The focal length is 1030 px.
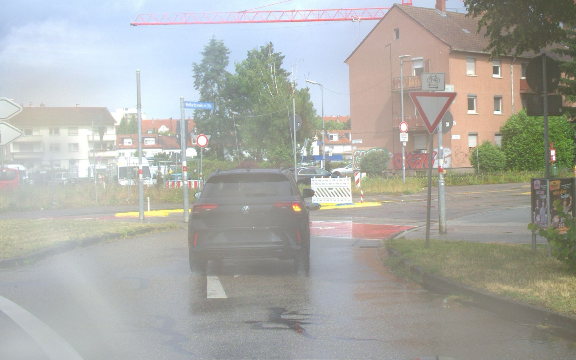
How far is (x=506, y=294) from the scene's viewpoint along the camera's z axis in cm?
1147

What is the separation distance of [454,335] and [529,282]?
11.1 feet

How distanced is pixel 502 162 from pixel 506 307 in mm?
60261

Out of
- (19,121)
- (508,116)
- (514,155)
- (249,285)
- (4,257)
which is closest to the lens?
(249,285)

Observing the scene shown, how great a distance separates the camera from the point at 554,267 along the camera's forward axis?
46.9ft

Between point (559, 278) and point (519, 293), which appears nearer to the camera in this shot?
point (519, 293)

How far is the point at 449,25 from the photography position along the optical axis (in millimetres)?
76360

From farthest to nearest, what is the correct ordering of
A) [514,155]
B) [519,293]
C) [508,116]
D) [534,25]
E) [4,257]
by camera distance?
[508,116] → [514,155] → [4,257] → [534,25] → [519,293]

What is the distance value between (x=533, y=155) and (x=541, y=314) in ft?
210

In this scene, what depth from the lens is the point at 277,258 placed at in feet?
46.9

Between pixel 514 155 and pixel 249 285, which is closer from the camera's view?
pixel 249 285

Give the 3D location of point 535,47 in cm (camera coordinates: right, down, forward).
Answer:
(375, -192, 1542)

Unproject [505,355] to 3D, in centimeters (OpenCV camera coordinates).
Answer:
(179, 146, 843)

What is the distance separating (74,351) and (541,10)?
375 inches

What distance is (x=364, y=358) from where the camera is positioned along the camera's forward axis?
838 cm

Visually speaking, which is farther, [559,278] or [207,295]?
[207,295]

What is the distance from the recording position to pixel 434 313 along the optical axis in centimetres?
1097

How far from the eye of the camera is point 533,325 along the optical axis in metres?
10.3

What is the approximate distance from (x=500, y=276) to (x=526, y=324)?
2750mm

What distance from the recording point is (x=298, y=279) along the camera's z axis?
46.9 ft

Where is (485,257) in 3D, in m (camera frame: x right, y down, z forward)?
(3.08, 1.25, 15.88)

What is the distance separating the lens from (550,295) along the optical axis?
11.1m

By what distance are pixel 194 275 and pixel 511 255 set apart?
210 inches
